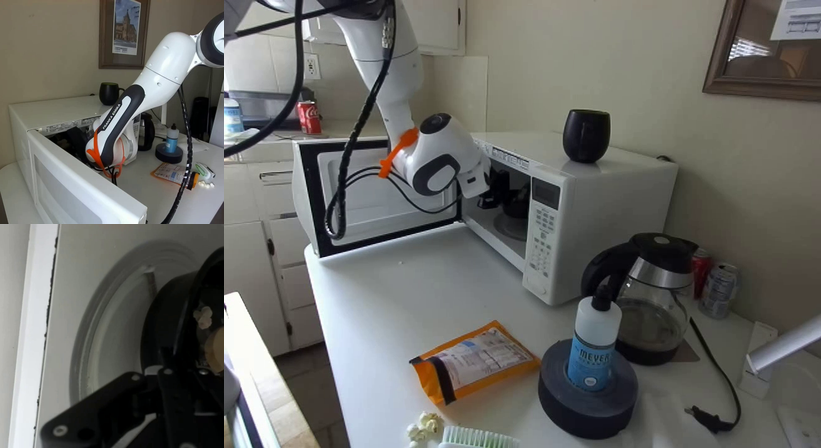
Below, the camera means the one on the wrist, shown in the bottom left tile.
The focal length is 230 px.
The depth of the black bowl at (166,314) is 17.9cm.
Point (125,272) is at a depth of 23.7cm.
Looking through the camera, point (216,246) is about 34.3cm away.
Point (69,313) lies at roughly 20.5cm from the camera.
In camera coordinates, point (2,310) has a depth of 21.2cm.
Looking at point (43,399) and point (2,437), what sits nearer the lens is point (43,399).
